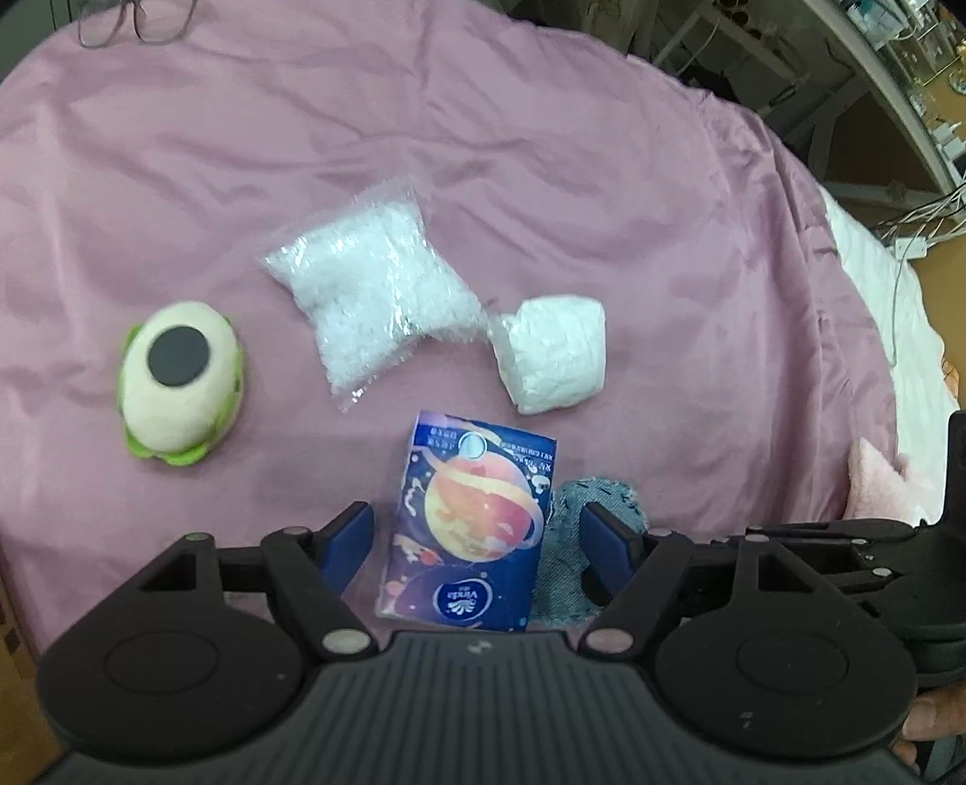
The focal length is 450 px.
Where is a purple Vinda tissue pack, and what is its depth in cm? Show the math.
Location: (474, 502)
Endpoints: (397, 511), (540, 540)
Apparent size = sqrt((540 - 397)**2 + (540 - 511)**2) = 146 px
Actual size ~ 4.9 cm
Distance = focal length * actual size / apparent size = 450 * 4.9 / 146 = 15.1 cm
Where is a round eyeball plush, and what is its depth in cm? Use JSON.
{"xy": [182, 369], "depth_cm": 13.5}
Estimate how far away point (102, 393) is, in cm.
13.9
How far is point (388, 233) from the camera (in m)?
0.180
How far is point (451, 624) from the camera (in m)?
0.134
